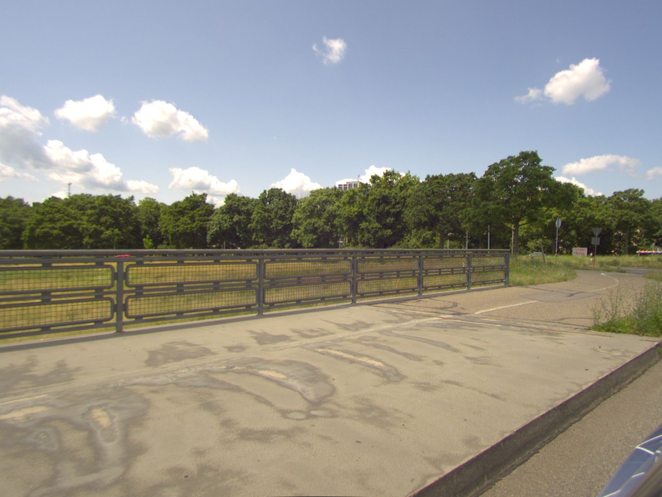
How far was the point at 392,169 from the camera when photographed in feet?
191

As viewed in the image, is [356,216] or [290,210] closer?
[356,216]

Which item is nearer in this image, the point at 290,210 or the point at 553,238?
the point at 290,210

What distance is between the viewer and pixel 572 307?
883 cm

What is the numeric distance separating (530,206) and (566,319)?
33093 millimetres

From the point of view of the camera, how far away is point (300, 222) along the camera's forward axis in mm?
68612

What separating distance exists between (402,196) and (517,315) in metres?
48.1

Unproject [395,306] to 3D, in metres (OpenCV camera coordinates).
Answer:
(1.21, 1.06, 7.81)

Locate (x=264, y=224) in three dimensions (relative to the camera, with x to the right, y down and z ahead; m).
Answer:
(-12.23, -4.29, 75.05)

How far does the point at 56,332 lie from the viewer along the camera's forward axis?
1024 inches

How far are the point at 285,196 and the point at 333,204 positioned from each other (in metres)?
14.3

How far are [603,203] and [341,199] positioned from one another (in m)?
50.1

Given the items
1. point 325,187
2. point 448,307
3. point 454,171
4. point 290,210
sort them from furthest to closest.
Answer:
point 290,210 > point 325,187 > point 454,171 > point 448,307

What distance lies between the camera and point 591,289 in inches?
490

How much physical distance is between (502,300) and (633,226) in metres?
78.3

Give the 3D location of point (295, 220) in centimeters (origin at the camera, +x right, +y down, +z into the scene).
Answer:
(-617, -460, 7062)

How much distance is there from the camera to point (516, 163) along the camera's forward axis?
3764cm

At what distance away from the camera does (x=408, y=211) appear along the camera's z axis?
2019 inches

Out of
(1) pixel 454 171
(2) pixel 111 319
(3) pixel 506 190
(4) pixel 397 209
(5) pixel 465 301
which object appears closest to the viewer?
(5) pixel 465 301

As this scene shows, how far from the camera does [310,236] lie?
2514 inches

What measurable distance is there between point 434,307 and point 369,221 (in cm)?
4968

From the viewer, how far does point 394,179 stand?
2382 inches
